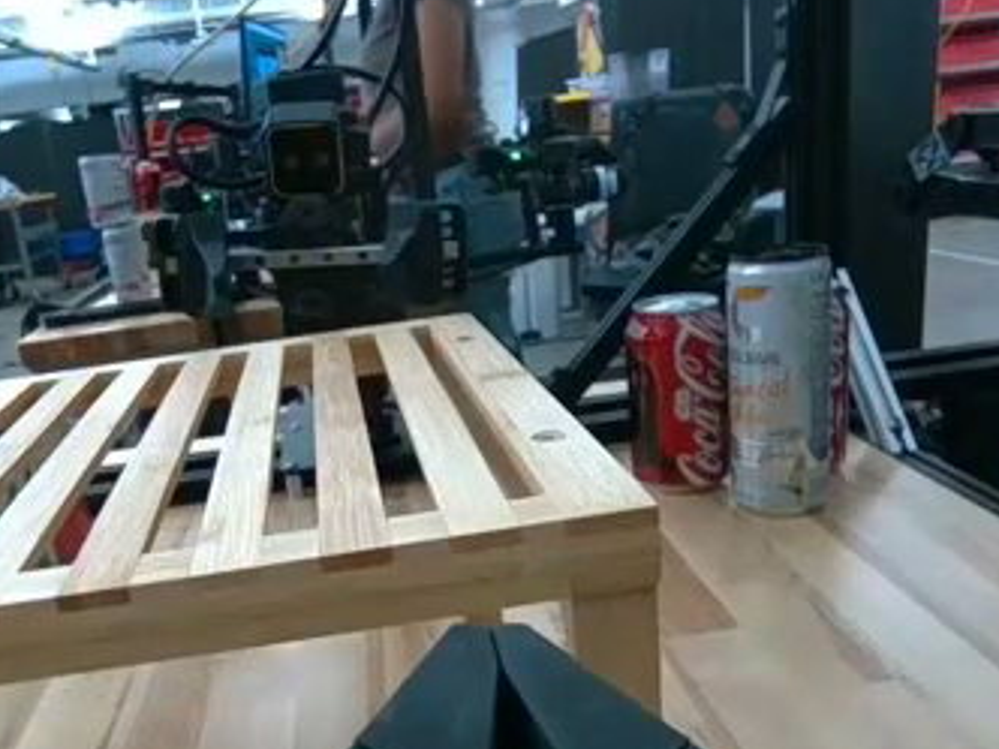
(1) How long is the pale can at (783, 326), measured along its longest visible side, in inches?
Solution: about 6.2 in
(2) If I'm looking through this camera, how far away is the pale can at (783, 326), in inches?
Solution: about 22.1 in
